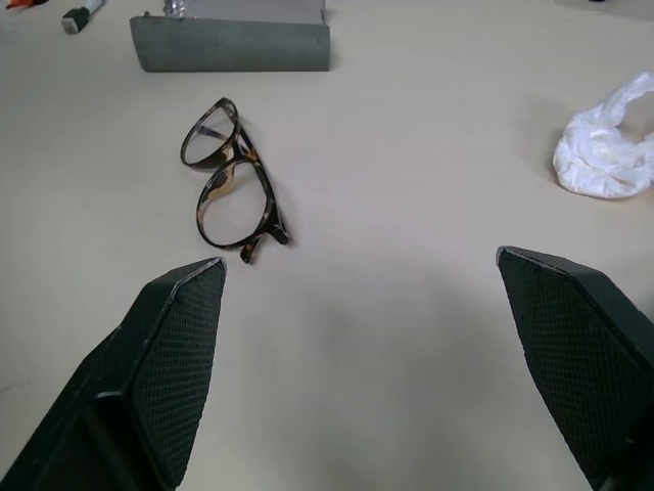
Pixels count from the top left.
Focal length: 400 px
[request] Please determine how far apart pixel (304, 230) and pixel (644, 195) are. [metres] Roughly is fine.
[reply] 0.20 metres
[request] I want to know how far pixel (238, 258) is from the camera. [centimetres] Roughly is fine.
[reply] 20 centimetres
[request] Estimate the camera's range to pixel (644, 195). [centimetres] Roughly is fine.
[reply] 23 centimetres
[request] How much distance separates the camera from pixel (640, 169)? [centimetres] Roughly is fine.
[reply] 22 centimetres
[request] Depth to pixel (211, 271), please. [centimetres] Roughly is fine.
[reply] 9 centimetres
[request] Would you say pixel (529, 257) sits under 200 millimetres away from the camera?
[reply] Yes
